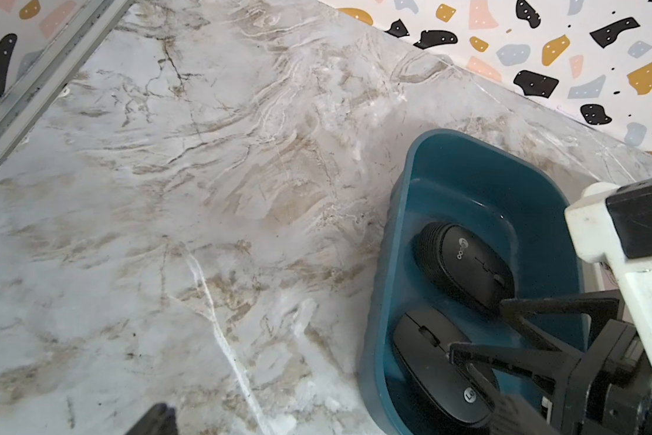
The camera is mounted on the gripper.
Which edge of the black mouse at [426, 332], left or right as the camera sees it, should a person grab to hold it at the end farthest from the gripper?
right
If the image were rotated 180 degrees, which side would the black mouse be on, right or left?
left
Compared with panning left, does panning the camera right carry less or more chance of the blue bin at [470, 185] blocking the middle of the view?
more
